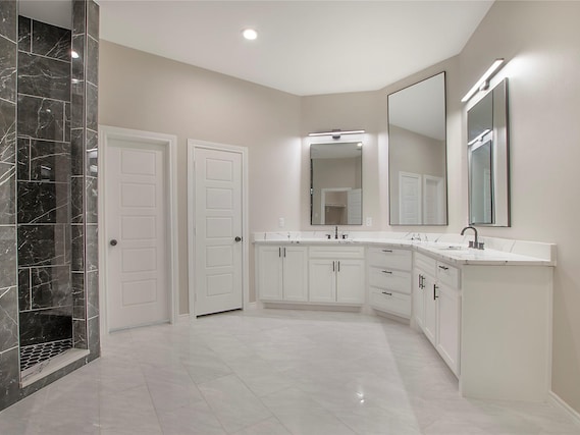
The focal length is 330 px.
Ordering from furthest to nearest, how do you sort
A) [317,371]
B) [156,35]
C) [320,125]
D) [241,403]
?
[320,125] → [156,35] → [317,371] → [241,403]

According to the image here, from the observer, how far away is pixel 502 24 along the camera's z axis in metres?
2.53

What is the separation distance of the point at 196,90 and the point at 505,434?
12.8 ft

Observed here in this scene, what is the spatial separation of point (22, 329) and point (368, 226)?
12.3 ft

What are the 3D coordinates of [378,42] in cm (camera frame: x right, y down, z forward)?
(87, -173, 325)

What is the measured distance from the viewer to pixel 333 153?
446cm

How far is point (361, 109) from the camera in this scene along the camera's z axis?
443cm

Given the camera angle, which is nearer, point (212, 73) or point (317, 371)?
point (317, 371)

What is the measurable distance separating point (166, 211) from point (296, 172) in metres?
1.80

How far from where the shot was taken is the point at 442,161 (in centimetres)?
364

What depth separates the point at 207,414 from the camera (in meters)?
1.87

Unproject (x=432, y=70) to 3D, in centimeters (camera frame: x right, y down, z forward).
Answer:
(161, -165, 372)

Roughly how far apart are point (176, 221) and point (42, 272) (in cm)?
124

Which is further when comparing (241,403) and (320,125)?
(320,125)

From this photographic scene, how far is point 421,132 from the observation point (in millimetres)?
3837

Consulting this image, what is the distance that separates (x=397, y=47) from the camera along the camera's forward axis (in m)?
3.34

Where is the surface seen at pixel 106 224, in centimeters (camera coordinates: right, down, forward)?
(-179, 7, 319)

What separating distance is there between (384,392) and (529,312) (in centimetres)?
101

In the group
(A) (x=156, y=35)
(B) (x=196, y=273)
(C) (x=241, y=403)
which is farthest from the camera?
(B) (x=196, y=273)

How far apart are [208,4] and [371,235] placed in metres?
3.11

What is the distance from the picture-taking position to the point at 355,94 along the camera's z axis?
4.44 meters

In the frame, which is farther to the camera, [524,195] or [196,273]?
[196,273]

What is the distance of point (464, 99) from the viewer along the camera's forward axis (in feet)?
10.3
